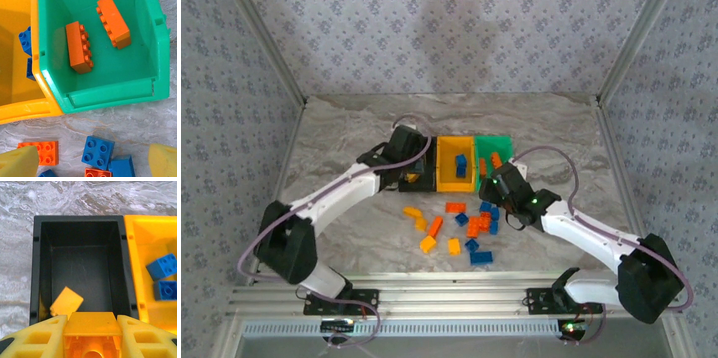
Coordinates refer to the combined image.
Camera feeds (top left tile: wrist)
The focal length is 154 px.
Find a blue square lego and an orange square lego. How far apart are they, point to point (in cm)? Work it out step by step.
Blue square lego: at (98, 150), depth ~ 17.9 cm
Orange square lego: at (46, 150), depth ~ 20.6 cm
Gap in the image plane ~ 7.0 cm
Depth gap = 20.6 - 17.9 = 2.7 cm
Distance = sqrt(gap in the image plane**2 + depth gap**2) = sqrt(7.0**2 + 2.7**2) = 7.5 cm
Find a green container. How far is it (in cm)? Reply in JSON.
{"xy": [114, 94], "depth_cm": 16.5}
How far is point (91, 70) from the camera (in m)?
0.219
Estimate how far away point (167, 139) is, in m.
0.176
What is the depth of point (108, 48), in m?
0.218
